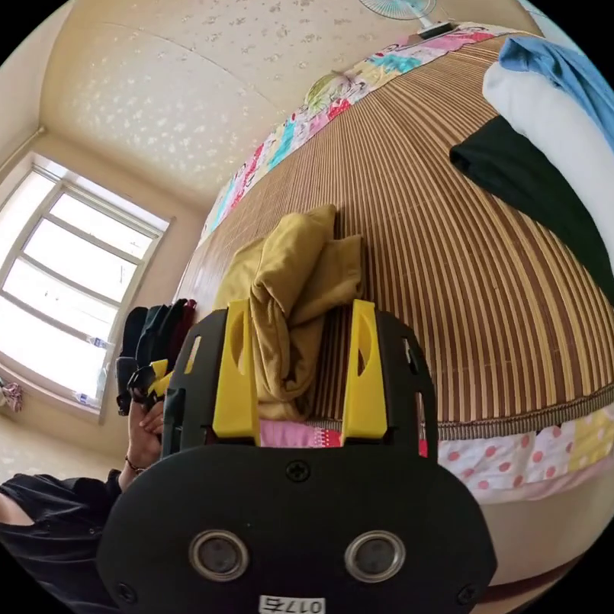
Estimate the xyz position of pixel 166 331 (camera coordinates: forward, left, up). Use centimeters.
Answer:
(76.1, 57.2, -9.9)

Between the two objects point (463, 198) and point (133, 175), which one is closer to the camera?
point (463, 198)

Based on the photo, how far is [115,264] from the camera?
164.0 cm

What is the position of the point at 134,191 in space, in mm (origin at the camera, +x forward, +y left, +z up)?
(1625, 1805, 1223)

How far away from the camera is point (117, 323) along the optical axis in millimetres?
1540

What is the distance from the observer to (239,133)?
132.2 cm

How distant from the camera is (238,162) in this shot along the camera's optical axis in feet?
5.154

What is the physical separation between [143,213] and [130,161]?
60.1 centimetres

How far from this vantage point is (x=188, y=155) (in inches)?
58.16

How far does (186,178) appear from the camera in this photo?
170.4cm

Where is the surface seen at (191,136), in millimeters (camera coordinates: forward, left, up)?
(1309, 952, 1434)

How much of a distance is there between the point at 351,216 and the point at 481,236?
19.1 cm

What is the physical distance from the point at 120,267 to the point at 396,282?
2.504m

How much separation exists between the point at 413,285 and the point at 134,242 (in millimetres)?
2611

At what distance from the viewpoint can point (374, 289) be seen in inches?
8.90

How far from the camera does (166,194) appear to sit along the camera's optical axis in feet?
6.109

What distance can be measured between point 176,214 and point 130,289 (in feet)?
3.043

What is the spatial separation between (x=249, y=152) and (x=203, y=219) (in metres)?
0.989

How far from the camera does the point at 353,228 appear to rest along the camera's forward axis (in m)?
0.291
